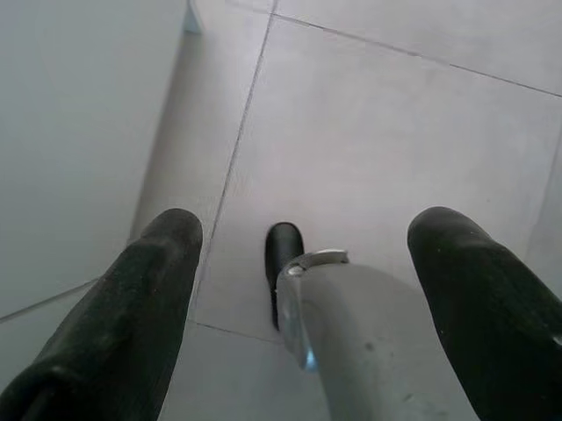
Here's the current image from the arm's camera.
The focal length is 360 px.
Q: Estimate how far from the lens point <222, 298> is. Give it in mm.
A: about 624 mm
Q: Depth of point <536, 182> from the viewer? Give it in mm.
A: about 656 mm
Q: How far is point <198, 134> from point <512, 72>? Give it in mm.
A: about 580 mm
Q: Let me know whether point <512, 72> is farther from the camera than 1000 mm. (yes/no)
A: no
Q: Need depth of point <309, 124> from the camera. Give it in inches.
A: about 24.9 in
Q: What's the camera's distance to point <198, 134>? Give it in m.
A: about 0.621 m
